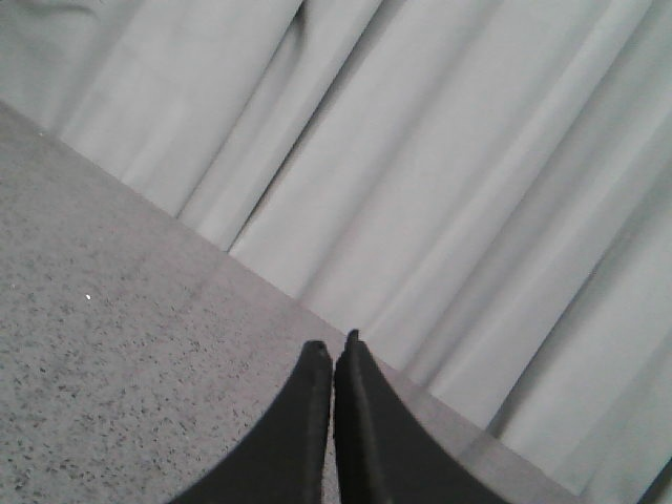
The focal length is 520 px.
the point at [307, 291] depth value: 62.7 cm
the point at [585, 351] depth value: 64.1 cm
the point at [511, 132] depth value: 59.6 cm
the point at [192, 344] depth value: 37.7 cm
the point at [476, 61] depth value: 59.9 cm
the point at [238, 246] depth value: 59.9 cm
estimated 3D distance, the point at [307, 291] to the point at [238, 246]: 9.9 cm
